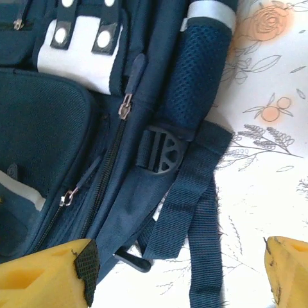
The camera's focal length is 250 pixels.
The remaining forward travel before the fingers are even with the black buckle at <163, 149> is 77 millimetres.
